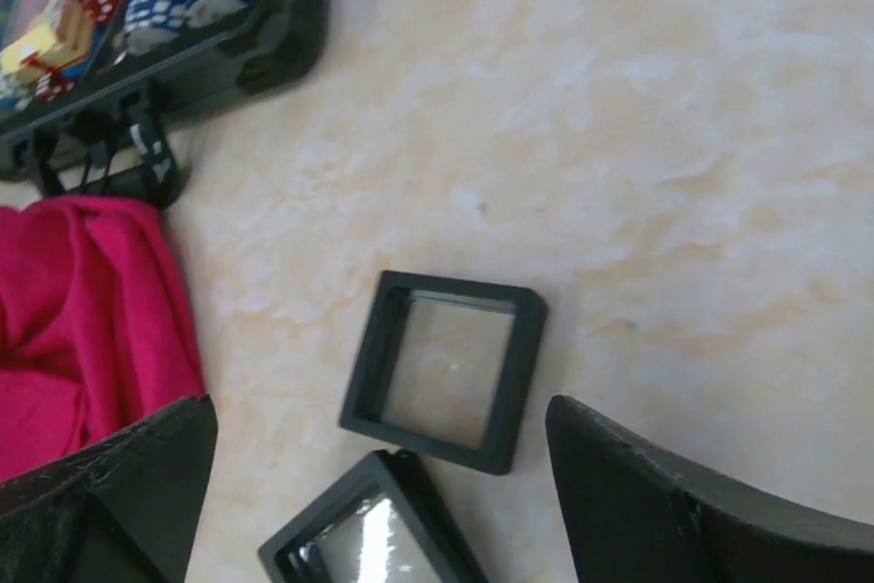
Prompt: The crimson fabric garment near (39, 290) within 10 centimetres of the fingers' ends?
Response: nope

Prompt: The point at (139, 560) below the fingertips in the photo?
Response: yep

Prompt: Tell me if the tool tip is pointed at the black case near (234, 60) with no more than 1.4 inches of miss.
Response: nope

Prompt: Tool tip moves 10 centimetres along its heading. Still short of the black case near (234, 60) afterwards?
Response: yep

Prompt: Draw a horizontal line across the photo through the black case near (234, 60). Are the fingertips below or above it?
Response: below

